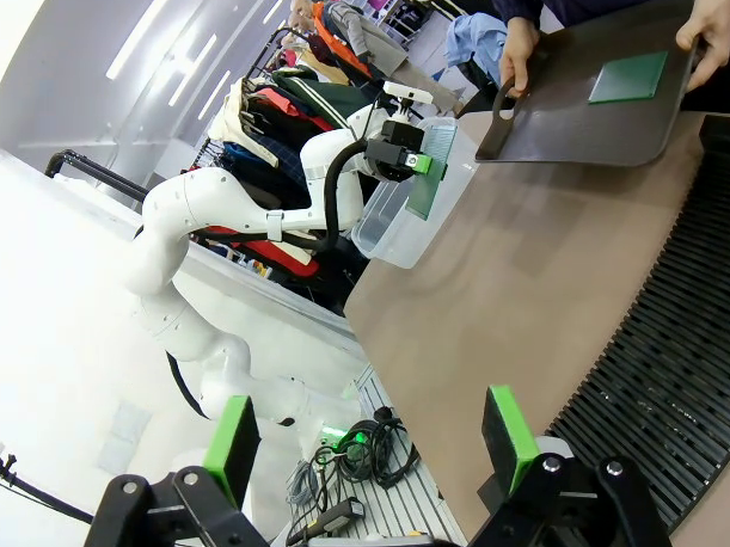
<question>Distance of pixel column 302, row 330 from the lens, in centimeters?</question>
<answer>209.0 cm.</answer>
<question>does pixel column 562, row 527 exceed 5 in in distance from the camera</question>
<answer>No.</answer>
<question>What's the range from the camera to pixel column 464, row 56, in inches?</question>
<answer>77.3 in.</answer>
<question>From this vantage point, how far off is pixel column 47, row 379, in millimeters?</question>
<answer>1829 mm.</answer>
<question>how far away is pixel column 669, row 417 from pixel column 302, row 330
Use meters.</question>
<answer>1.895 m.</answer>
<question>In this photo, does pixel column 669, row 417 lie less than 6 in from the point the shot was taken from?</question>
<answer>No.</answer>
